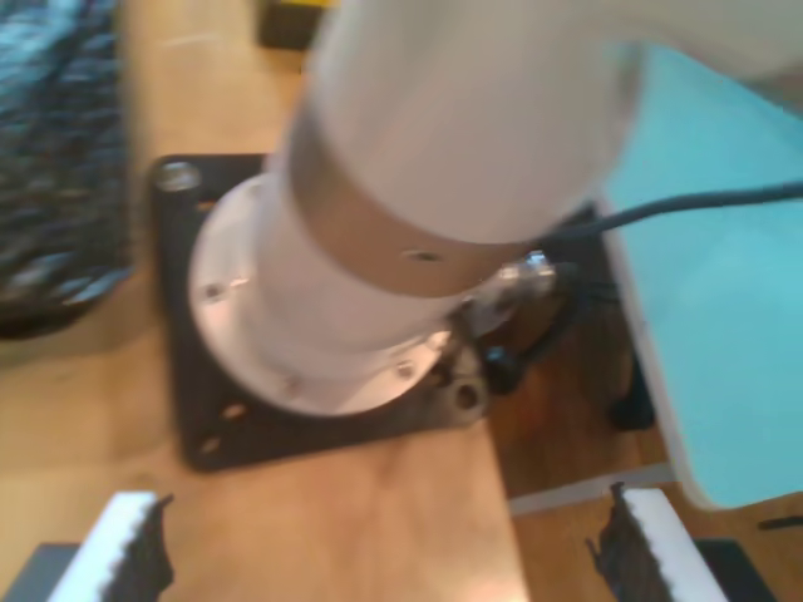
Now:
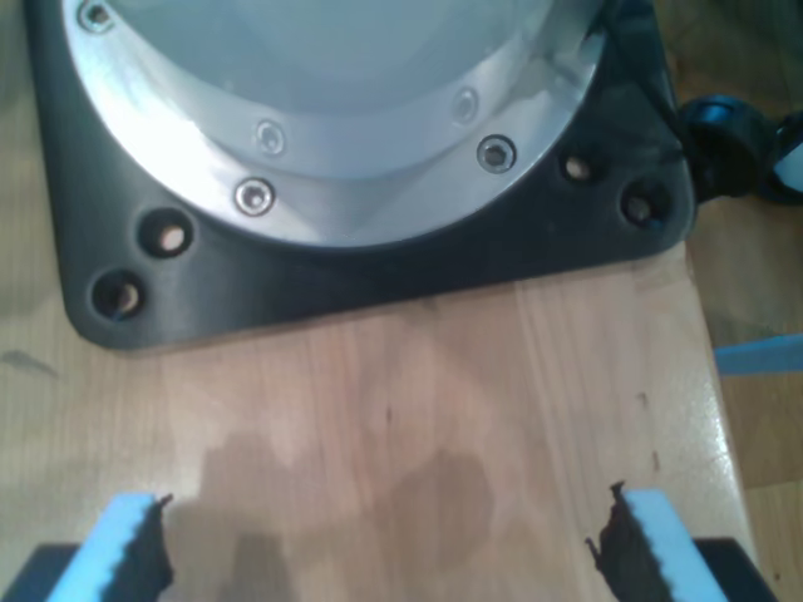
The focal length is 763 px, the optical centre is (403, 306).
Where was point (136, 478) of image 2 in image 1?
[208, 546]
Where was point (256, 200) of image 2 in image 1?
[293, 389]
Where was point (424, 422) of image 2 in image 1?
[364, 510]
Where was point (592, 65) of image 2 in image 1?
[449, 336]
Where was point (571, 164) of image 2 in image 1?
[436, 376]
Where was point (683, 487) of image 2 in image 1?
[489, 542]
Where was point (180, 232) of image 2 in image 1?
[234, 407]
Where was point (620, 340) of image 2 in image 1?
[457, 466]
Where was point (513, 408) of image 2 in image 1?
[408, 502]
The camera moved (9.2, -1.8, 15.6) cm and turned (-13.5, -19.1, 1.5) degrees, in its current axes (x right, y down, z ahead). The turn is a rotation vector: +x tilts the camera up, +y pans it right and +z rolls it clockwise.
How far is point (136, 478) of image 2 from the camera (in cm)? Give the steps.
Match in image 1: (208, 546)
Lens distortion: small
Corrected for the turn = (208, 546) rotated by (13.5, 19.1, -1.5) degrees = (474, 355)
Parallax in x = 474 - 136 = 338 px
Pixels from centre = 474 - 403 = 71 px
Depth = (focal length * move right - pixels from centre * move ahead) / parallax = (763 * 9.2 - 71 * 15.6) / 338 = (7019.6 - 1107.6) / 338 = 5912 / 338 = 17.5 cm
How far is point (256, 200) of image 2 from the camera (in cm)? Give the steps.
Match in image 1: (293, 389)
Lens distortion: small
Corrected for the turn = (293, 389) rotated by (13.5, 19.1, -1.5) degrees = (551, 206)
Parallax in x = 551 - 256 = 295 px
Pixels from centre = 551 - 403 = 148 px
Depth = (focal length * move right - pixels from centre * move ahead) / parallax = (763 * 9.2 - 148 * 15.6) / 295 = (7019.6 - 2308.8) / 295 = 4710.8 / 295 = 16.0 cm
